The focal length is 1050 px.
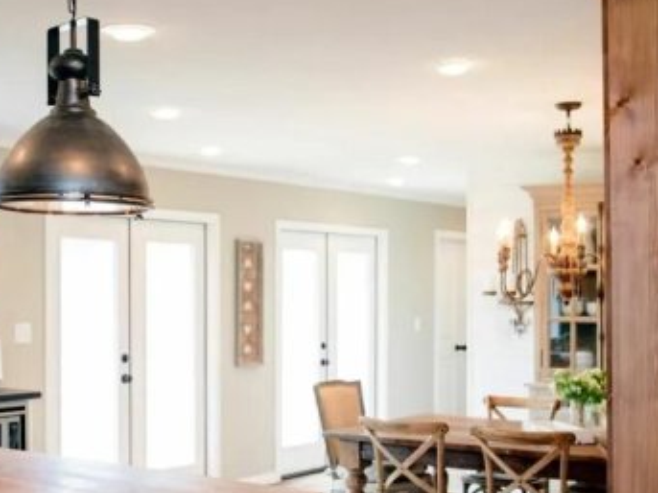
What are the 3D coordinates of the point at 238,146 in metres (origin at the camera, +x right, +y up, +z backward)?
(-0.58, 0.63, -6.73)

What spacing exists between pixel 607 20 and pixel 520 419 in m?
4.53

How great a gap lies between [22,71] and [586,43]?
2281mm

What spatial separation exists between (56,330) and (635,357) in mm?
4270

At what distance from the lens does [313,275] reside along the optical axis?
8671mm

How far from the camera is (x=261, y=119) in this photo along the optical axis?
18.8ft

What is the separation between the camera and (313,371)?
28.3 ft

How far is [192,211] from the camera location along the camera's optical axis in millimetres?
7442

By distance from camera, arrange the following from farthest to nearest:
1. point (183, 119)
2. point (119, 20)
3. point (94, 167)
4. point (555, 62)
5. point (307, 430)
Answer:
point (307, 430) → point (183, 119) → point (555, 62) → point (119, 20) → point (94, 167)

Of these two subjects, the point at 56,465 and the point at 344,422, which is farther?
the point at 344,422

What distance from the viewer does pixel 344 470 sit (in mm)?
5709

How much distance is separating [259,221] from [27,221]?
2193mm

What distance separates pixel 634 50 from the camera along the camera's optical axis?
307cm

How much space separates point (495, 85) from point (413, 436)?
1.68 meters

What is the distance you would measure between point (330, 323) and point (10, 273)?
3300 mm

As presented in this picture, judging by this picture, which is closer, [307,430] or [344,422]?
[344,422]

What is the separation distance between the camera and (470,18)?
3.77 metres

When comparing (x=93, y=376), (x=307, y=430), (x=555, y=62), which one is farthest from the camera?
(x=307, y=430)

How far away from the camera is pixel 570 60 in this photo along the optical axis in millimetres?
4480

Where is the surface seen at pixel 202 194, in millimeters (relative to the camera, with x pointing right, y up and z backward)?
(-914, 369, -7539)

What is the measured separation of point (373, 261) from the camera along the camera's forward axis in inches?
367

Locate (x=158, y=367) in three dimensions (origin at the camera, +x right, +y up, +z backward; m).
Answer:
(-1.19, -0.84, -7.22)

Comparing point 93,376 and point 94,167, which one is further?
point 93,376
